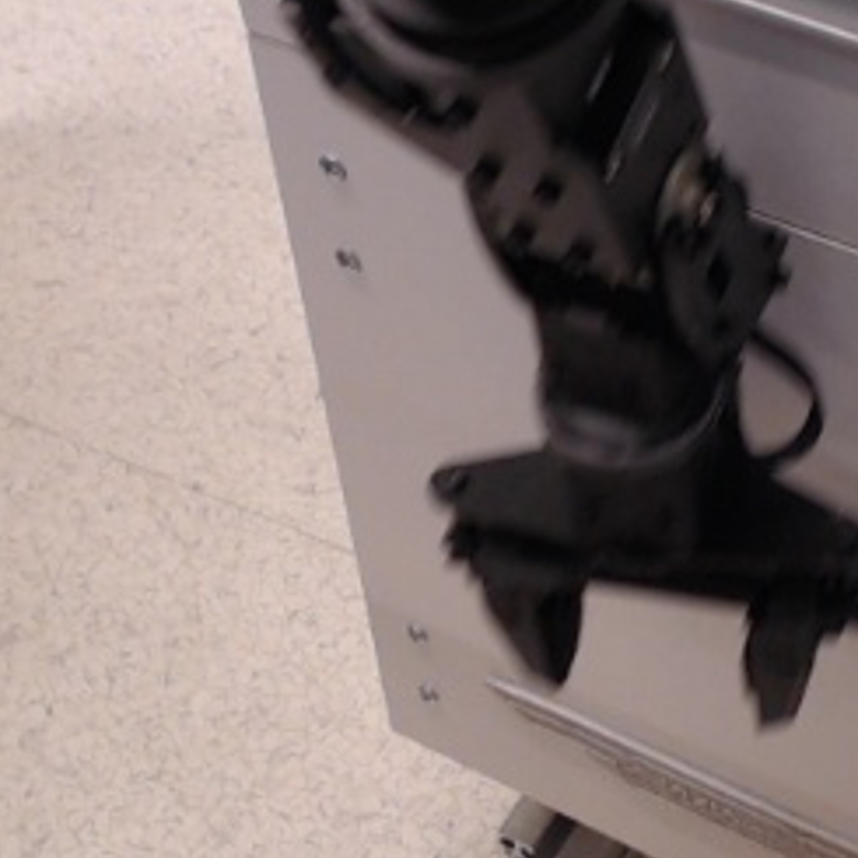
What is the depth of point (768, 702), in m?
0.51
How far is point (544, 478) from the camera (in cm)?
49.2
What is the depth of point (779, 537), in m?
0.48
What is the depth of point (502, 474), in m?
0.49
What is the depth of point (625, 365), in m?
0.42
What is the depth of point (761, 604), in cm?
48.7
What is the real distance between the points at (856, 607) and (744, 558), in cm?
3.1
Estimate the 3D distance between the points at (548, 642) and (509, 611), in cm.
1.8
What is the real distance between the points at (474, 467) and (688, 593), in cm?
5.8
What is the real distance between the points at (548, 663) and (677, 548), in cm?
6.9
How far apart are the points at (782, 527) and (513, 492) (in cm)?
6.3
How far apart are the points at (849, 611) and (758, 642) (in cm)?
2.2
